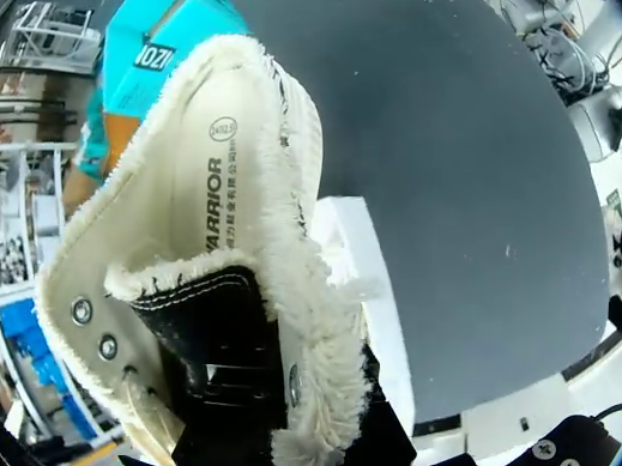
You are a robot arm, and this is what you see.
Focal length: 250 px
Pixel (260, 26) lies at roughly 34.9 centimeters from the camera.
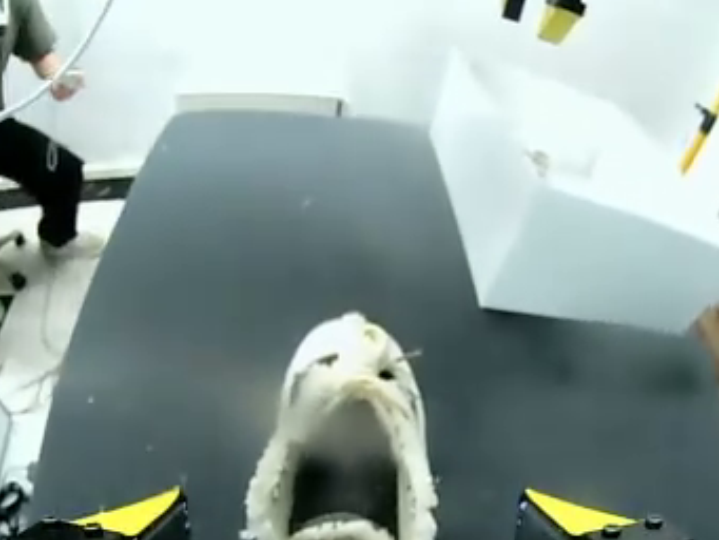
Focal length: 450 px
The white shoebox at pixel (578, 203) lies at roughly 32.9 centimeters from the camera.
